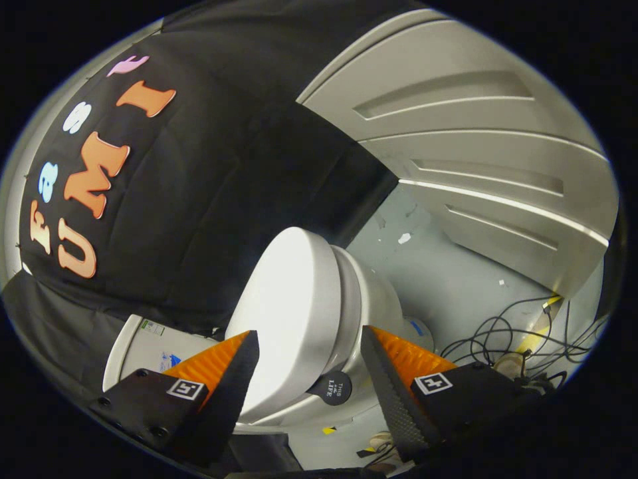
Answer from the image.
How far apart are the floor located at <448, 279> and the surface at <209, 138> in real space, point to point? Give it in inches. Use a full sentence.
The estimated distance from the surface at <209, 138> to the floor located at <448, 279> is 38.8in.
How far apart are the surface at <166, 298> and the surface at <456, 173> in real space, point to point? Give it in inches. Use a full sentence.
The estimated distance from the surface at <456, 173> to the surface at <166, 298> is 52.5in.
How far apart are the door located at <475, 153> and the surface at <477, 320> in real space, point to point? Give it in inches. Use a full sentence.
The estimated distance from the surface at <477, 320> to the door located at <475, 153> is 17.0in.
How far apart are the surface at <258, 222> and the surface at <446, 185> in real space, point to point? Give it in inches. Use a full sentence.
The estimated distance from the surface at <446, 185> to the surface at <258, 222> is 31.3in.
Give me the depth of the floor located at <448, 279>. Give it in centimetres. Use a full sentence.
The floor located at <448, 279> appears at a camera distance of 49.7cm.
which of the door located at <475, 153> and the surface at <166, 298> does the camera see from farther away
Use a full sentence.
From the camera's viewpoint, the farther of the door located at <475, 153> and the surface at <166, 298> is the surface at <166, 298>.
